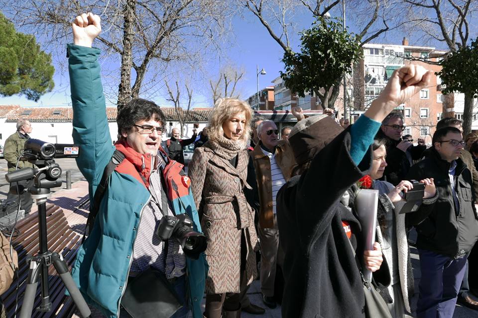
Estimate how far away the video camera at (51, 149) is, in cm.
170.1
